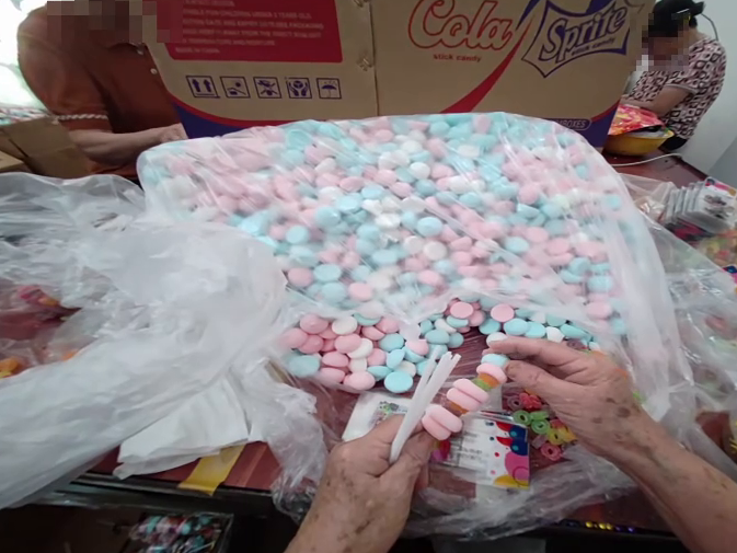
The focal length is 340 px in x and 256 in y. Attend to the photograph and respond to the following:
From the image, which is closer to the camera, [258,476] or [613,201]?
[258,476]

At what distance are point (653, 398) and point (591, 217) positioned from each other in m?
0.245

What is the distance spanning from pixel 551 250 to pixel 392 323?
21.1 centimetres

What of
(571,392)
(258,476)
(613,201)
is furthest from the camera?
(613,201)

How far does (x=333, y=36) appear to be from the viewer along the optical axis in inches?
17.30

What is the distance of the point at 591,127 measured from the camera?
0.534m

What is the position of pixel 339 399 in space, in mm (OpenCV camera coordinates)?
(-24, 154, 339)

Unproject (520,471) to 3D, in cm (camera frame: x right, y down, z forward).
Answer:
(12.1, 20.6, 25.9)

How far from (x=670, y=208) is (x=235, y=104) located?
659 millimetres

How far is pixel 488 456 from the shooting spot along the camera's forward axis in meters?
0.275

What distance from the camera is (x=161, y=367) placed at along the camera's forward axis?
243 millimetres

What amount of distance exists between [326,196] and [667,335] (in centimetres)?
36.0

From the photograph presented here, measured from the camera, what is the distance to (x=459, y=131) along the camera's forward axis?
400 millimetres

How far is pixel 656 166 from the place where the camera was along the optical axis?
2.876ft

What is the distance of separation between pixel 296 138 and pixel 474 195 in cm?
20.1

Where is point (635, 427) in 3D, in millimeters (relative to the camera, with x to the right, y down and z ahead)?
(172, 130, 197)

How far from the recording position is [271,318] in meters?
0.278

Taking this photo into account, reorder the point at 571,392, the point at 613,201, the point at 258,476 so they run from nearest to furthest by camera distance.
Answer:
1. the point at 571,392
2. the point at 258,476
3. the point at 613,201

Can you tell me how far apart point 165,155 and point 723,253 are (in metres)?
0.728

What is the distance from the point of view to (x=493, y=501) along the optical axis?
0.250 m

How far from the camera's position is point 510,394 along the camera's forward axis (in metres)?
0.323
